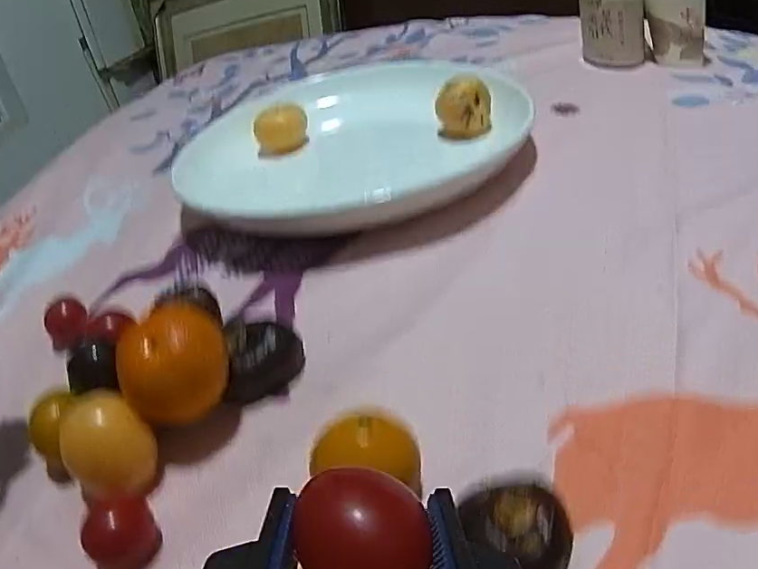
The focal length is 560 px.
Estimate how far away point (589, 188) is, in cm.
30.7
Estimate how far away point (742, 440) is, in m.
0.175
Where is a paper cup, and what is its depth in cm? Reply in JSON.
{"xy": [675, 6], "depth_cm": 38.4}
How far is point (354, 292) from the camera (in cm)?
28.3
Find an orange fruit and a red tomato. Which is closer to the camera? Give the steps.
Orange fruit: pixel (171, 358), depth ~ 20.5 cm
Red tomato: pixel (121, 534), depth ~ 18.4 cm
Comparison: 18.4 < 20.5
Closer: red tomato
